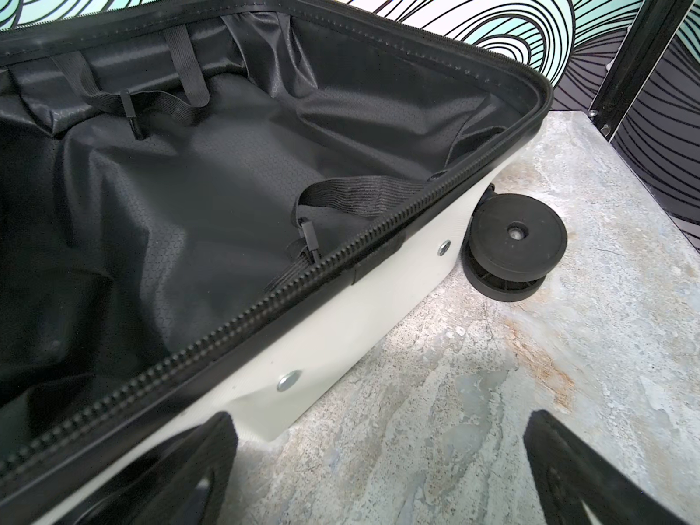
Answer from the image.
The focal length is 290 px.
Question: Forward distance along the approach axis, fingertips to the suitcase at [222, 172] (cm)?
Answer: 20

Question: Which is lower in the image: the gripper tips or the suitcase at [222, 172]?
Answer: the gripper tips

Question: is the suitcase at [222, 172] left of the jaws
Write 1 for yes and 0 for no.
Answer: 1

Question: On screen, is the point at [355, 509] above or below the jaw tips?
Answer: below

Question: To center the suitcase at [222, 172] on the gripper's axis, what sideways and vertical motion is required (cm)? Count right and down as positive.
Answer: [-13, -4]

